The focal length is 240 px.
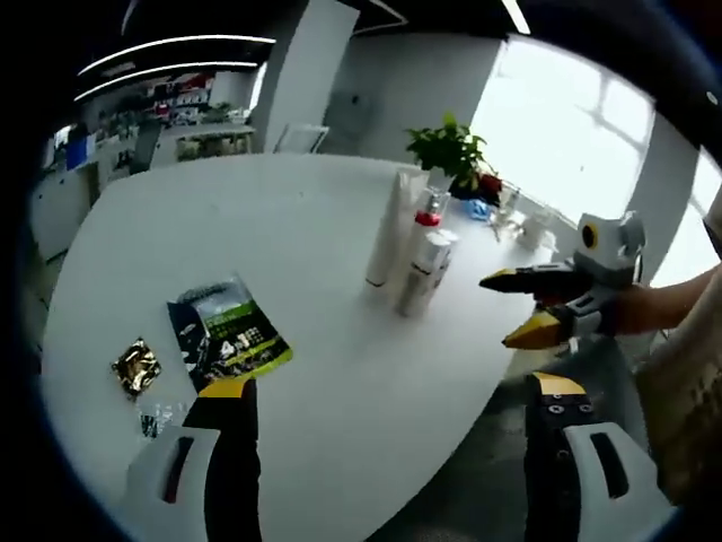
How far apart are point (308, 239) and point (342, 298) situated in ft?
0.520

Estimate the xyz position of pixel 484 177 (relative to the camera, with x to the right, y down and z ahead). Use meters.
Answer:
(0.644, -0.636, 1.345)

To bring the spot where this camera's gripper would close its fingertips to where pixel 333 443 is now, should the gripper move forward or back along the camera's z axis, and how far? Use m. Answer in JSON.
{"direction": "forward", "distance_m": 0.048}

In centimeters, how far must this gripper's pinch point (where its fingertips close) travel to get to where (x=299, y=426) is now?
12.3

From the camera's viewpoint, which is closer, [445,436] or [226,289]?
[445,436]

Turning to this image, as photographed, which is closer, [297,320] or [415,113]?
[297,320]

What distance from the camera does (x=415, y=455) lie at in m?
0.179

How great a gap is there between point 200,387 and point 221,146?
402.1 cm

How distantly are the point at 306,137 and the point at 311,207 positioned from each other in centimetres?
88.2

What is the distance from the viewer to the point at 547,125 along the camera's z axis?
1507 mm

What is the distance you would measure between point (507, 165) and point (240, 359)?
2497 millimetres

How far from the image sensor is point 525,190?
1.916 metres

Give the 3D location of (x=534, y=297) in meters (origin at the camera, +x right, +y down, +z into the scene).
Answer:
(0.183, 0.025, 0.250)

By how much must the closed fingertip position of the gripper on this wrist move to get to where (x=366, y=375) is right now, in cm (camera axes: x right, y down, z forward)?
(-1.7, 5.5, 11.8)

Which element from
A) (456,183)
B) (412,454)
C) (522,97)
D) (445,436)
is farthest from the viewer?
(522,97)

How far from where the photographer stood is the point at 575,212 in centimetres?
164.4

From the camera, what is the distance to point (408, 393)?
237mm

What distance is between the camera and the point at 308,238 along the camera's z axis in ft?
1.387

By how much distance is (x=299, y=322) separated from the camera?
0.270 m

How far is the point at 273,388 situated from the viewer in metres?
0.195

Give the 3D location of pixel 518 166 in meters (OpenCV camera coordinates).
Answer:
(1.299, -1.069, 1.869)

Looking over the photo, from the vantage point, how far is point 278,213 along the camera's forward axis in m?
0.467

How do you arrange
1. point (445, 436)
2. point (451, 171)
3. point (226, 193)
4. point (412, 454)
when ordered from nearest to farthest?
point (412, 454) → point (445, 436) → point (226, 193) → point (451, 171)

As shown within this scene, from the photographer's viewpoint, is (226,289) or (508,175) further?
(508,175)

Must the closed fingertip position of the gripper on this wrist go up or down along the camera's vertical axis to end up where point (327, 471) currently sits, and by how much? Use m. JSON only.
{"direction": "down", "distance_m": 0.114}

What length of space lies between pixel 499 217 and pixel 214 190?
1071mm

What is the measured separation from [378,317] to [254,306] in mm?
163
